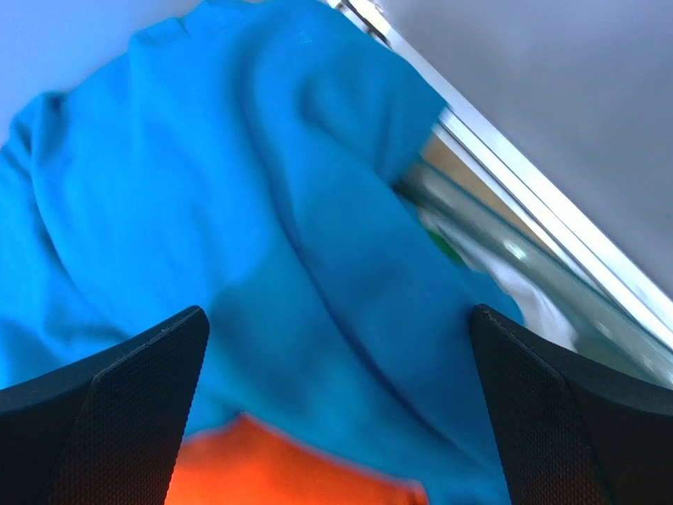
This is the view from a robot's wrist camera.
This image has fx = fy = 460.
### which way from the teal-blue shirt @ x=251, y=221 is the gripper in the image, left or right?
Right

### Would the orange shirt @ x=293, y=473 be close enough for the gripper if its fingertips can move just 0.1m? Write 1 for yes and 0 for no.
1

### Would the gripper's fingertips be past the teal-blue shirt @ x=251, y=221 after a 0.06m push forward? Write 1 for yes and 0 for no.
1

